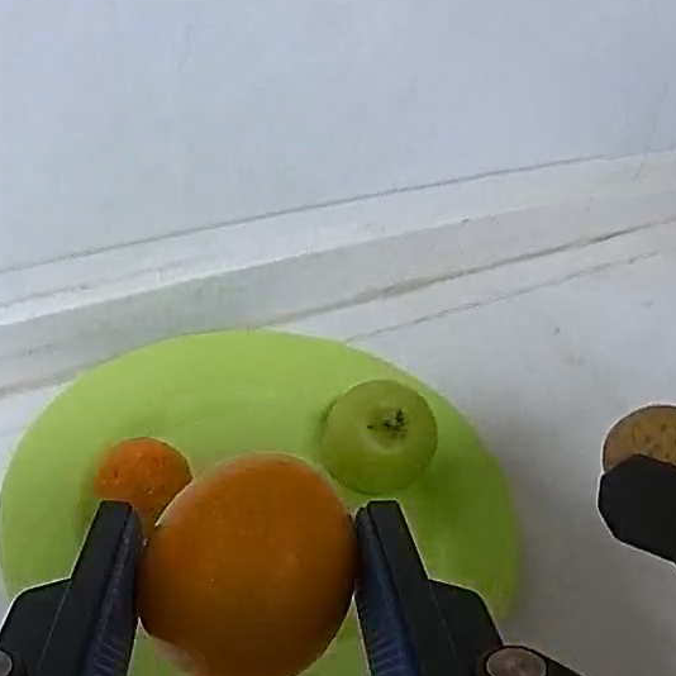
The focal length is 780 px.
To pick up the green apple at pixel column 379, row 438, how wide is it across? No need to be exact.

Around 5 cm.

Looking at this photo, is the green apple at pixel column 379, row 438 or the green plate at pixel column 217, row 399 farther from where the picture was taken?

The green plate.

